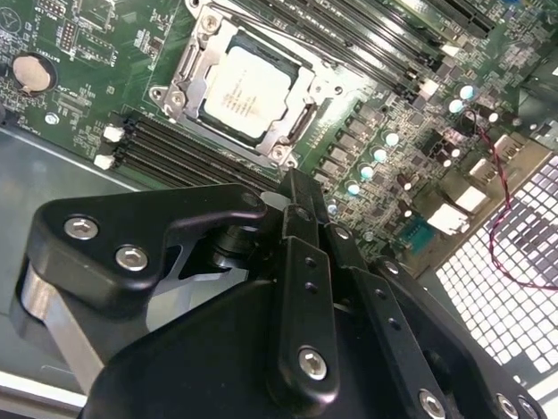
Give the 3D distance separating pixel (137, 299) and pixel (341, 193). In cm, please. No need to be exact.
Close to 20 centimetres.
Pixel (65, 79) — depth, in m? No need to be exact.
I'd estimate 0.21 metres.
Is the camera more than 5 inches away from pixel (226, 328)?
no
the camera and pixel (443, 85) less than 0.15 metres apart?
no
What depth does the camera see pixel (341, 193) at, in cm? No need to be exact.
25 centimetres.
